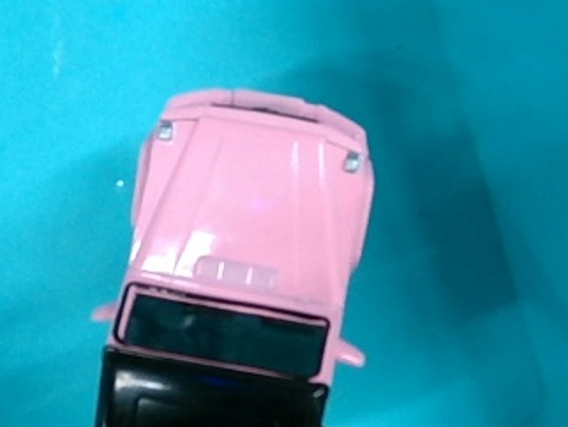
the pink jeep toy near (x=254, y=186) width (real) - 46mm
